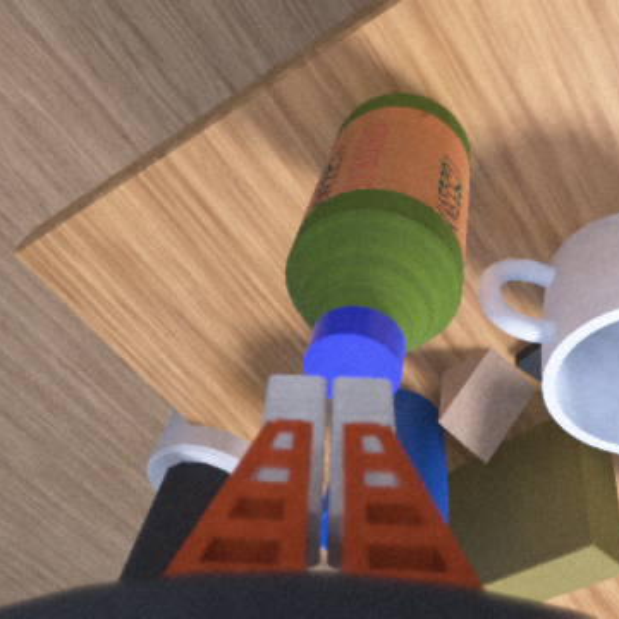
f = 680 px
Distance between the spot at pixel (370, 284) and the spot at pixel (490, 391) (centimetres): 18.7
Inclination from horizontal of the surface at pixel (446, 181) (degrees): 90
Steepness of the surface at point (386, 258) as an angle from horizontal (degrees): 57
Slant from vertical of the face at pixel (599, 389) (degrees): 4
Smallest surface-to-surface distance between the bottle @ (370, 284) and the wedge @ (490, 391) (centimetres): 9.0
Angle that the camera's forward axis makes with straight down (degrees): 41
